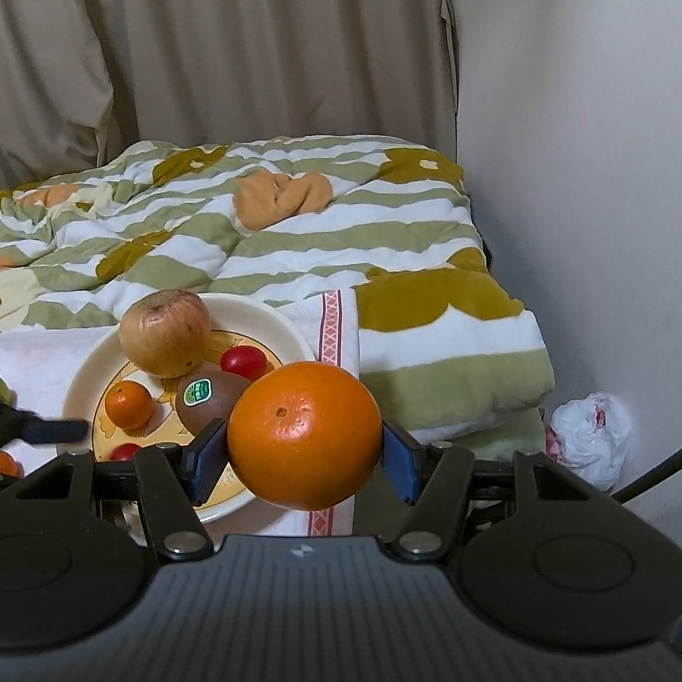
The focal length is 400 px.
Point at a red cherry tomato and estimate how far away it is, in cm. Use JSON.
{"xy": [246, 360], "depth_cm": 29.2}
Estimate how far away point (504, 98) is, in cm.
73.0
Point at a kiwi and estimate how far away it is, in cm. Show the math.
Pixel: (207, 394)
Edges: (176, 413), (243, 377)
Apparent span = √((243 − 176)² + (413 − 377)²) = 76 px
Physical span ≈ 5.1 cm
Depth = focal length × physical span / apparent span = 400 × 5.1 / 76 = 26.8 cm
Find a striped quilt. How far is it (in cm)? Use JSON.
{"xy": [282, 222], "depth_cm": 82.4}
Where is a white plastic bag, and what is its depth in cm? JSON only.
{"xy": [592, 428], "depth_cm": 48.9}
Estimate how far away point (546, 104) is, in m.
0.570
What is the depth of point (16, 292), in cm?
74.6
